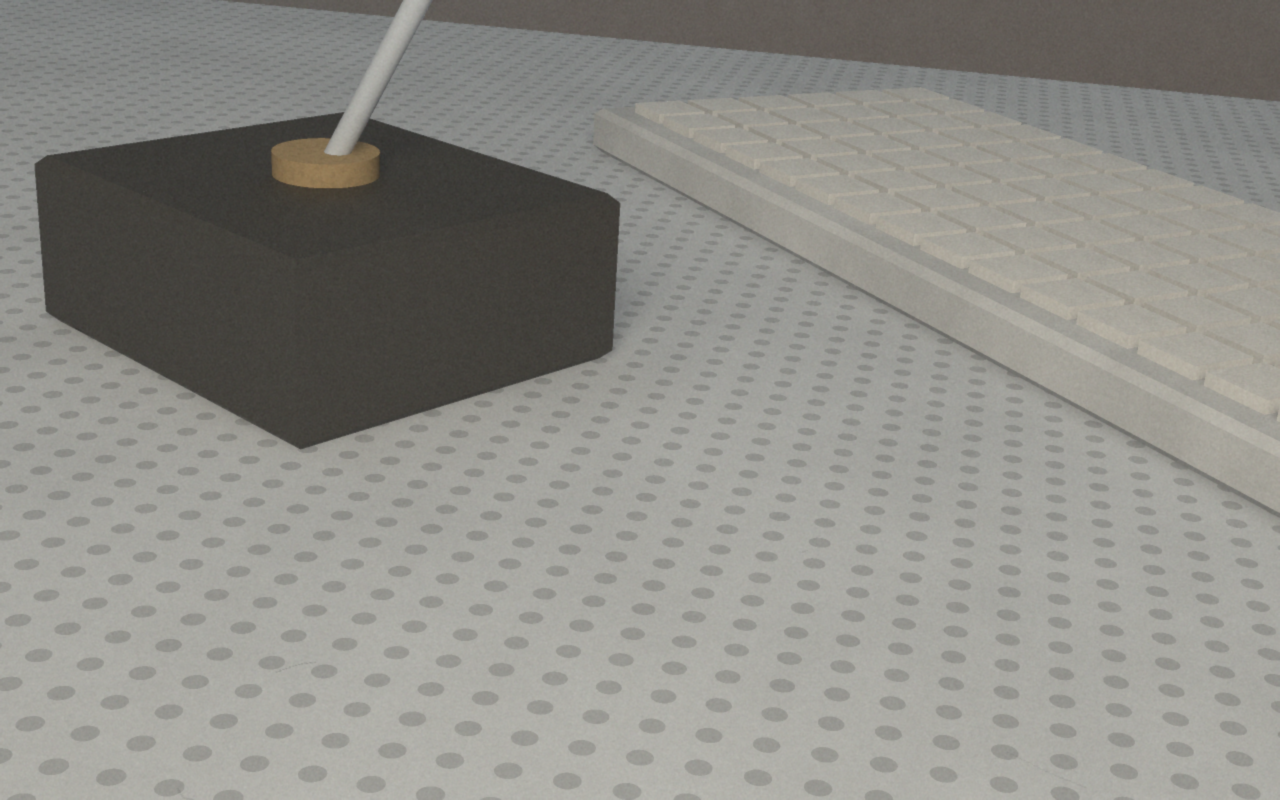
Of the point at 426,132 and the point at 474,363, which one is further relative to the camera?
the point at 426,132

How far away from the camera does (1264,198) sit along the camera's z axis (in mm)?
541

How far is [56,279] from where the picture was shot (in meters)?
0.369

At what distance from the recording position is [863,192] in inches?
17.89

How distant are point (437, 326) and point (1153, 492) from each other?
141 mm

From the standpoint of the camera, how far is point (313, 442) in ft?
1.052

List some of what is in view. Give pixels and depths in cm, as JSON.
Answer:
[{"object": "keyboard", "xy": [1008, 252], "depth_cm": 40.9}]

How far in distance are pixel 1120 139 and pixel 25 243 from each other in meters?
0.376

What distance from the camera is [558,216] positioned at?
1.145 ft

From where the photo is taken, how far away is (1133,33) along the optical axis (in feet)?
9.676

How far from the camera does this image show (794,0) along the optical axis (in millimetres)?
3111

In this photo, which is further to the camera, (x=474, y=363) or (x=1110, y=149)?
(x=1110, y=149)

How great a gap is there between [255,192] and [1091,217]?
0.219 meters

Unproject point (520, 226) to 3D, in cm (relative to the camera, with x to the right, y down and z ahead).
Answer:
(-2.4, -3.5, 34.2)

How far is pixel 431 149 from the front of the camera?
1.269 ft

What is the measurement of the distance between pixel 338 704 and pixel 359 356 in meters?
0.096

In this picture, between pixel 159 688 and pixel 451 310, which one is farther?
pixel 451 310

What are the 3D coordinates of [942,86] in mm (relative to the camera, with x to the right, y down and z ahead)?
(120, -125, 680)
